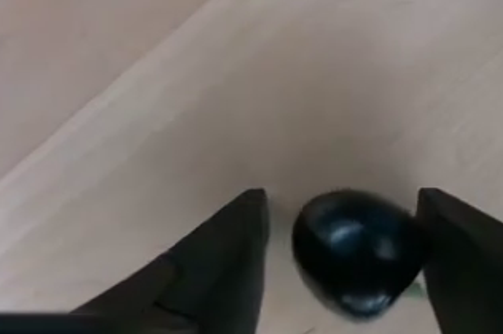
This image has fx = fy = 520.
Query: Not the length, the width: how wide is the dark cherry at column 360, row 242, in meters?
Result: About 0.023 m across.
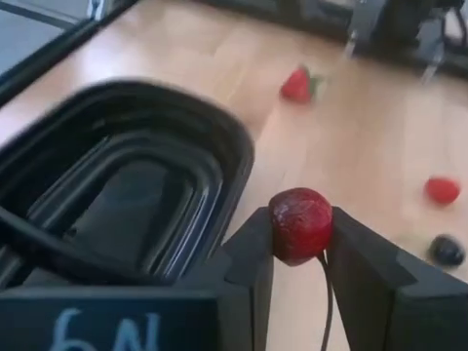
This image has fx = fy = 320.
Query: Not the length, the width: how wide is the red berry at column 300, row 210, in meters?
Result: About 0.017 m across.
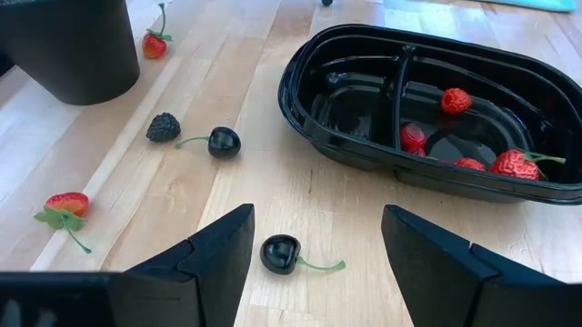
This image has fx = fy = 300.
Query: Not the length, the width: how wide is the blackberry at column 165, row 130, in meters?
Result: About 0.026 m across.
